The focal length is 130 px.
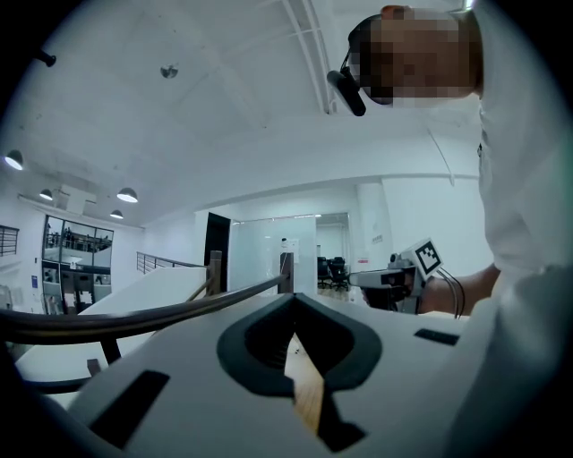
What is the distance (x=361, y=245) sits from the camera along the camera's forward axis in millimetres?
3068

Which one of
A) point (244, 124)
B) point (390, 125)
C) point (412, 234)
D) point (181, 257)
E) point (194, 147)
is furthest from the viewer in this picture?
point (181, 257)

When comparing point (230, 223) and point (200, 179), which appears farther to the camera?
point (230, 223)

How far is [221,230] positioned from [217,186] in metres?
2.077

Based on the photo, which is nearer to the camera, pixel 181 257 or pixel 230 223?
pixel 181 257

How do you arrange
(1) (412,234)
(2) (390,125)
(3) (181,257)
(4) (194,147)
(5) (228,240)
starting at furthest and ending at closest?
(5) (228,240) > (3) (181,257) > (4) (194,147) > (2) (390,125) > (1) (412,234)

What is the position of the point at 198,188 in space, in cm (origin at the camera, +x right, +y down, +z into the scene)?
(-194.0, -84.0, 249.4)

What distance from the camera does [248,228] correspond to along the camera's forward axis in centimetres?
423.6

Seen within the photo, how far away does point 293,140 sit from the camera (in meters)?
1.936

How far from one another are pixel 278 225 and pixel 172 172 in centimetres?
355.8

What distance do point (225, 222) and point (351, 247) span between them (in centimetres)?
372.4

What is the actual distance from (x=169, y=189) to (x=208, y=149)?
5.511 ft

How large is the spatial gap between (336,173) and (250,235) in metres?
3.289

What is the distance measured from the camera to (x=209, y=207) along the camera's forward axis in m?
2.557

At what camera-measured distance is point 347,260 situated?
4.784 metres

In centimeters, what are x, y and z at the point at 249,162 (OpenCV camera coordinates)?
(-69.4, -113.0, 214.4)

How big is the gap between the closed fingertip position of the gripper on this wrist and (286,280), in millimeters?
1571

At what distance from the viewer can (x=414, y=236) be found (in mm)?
1207

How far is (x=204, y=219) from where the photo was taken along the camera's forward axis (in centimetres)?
310.1

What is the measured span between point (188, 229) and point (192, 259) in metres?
0.777

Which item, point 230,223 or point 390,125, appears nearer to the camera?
point 390,125

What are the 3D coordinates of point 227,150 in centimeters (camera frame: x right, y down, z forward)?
(-126.4, -158.1, 240.7)

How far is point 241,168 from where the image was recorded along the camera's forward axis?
85.66 inches

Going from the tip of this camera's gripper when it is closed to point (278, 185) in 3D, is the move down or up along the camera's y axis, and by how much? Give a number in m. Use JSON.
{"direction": "up", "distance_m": 0.650}

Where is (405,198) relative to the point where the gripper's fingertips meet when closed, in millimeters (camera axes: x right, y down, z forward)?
(1367, -408, 1196)

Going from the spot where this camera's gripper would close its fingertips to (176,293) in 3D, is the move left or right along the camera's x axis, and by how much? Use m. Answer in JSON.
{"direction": "left", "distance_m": 1.605}

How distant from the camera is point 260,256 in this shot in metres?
3.908
